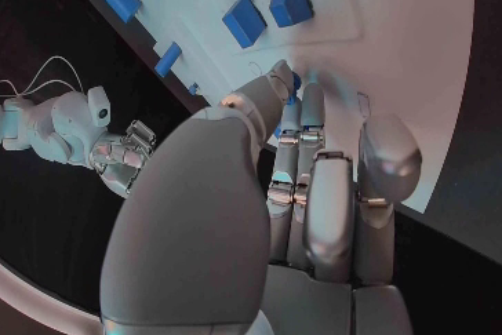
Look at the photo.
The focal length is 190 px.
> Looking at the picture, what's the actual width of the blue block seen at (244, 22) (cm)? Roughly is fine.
2
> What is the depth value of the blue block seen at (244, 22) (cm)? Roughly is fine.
10
